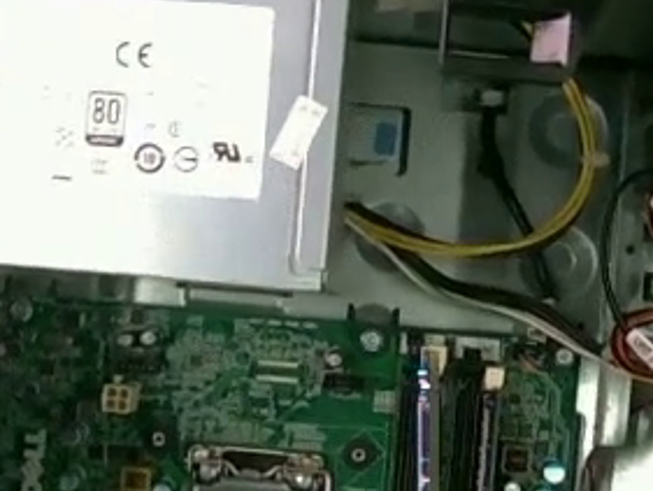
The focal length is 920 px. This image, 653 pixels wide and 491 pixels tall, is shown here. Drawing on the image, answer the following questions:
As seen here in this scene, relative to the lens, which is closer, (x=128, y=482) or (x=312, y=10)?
(x=312, y=10)

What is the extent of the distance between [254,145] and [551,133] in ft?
0.599

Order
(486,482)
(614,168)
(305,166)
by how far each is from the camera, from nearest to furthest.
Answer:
(305,166) → (486,482) → (614,168)

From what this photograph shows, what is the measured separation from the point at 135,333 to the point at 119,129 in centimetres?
15.3

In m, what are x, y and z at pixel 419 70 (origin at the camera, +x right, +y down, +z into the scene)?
(0.036, -0.067, 0.360)

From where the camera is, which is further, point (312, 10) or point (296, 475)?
point (296, 475)

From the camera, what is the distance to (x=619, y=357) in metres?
0.318

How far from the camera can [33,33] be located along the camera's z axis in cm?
21.0

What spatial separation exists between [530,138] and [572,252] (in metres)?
0.047

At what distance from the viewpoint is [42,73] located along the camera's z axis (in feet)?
0.687

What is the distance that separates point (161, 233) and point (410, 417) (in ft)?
0.519

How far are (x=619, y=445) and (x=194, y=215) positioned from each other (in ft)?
0.725

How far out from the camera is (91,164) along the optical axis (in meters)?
0.208

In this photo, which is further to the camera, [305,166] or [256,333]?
[256,333]

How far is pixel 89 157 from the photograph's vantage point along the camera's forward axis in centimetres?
20.8

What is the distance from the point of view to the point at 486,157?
0.355 meters

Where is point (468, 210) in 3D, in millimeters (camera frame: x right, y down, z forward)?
(55, -13, 355)

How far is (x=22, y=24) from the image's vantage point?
210 millimetres

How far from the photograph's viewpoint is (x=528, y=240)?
312mm

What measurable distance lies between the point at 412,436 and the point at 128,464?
0.107 metres

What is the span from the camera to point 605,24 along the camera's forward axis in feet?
0.957

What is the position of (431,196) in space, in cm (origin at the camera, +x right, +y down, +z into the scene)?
(4.1, -1.9, 35.7)

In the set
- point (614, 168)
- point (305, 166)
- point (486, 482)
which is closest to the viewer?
point (305, 166)
